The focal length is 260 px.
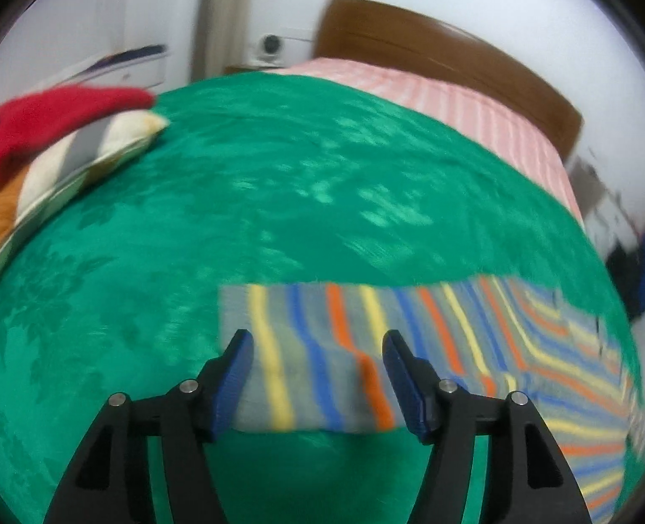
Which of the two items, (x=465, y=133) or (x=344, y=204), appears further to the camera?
(x=465, y=133)

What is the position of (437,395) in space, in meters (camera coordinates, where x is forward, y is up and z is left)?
(0.069, -0.042, -0.037)

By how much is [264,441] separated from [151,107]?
16.01 inches

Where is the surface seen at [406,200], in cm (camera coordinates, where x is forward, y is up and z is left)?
(28.8, 7.2, -9.8)

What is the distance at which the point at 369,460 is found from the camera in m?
0.110

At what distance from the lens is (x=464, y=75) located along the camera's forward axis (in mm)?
1078

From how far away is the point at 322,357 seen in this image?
0.141m

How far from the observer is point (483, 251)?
265 millimetres

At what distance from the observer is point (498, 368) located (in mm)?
154

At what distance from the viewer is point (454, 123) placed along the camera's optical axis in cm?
96.3

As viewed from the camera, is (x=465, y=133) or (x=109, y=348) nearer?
(x=109, y=348)

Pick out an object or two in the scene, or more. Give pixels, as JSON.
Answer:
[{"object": "striped pillow", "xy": [46, 170]}]

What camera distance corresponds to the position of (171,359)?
0.396ft

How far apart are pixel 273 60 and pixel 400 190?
177.0 centimetres

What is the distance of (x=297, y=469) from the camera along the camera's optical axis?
0.329 ft

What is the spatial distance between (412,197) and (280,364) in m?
0.252

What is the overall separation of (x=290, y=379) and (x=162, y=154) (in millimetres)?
292

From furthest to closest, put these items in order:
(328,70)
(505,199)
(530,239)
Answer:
(328,70)
(505,199)
(530,239)
